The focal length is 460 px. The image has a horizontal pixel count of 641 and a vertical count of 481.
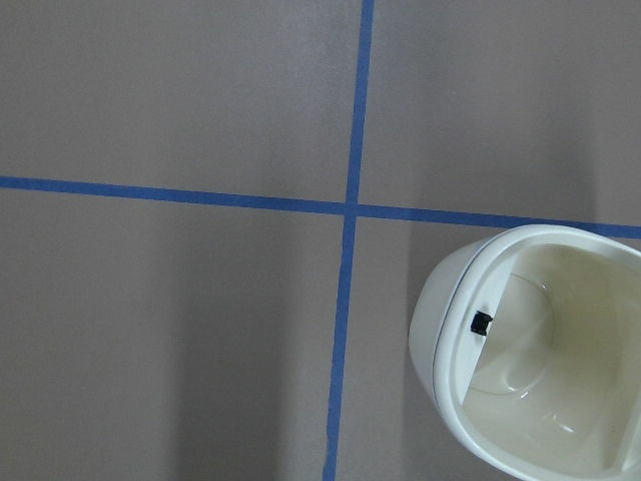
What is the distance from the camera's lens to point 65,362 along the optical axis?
38.5 centimetres

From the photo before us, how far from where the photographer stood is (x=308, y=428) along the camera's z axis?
0.376 metres

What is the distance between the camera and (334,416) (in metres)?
0.376

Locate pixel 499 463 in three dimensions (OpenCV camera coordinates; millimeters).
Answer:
(91, 115, 236)

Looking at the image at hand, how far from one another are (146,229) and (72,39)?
0.592 ft

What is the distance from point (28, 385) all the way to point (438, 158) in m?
0.391

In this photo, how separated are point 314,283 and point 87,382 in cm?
20.6

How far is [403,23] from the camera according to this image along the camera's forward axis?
39.2 cm

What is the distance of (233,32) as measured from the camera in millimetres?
397

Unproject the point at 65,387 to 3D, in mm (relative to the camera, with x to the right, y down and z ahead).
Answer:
(-212, 124, 384)

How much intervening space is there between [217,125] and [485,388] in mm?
308

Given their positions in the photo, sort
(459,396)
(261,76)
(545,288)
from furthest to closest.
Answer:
1. (261,76)
2. (545,288)
3. (459,396)

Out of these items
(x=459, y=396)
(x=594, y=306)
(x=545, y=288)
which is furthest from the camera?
(x=545, y=288)

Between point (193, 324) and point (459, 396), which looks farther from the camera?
point (193, 324)

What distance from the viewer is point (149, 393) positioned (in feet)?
1.252

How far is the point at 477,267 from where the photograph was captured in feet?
0.808

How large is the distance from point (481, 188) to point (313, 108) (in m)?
0.155

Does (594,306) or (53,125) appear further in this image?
(53,125)

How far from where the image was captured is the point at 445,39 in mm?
390

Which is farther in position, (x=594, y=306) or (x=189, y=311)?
(x=189, y=311)

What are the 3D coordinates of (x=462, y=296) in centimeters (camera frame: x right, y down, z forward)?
(7.5, 3.0, 24.6)

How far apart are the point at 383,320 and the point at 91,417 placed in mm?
254

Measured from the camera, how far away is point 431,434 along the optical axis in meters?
0.373
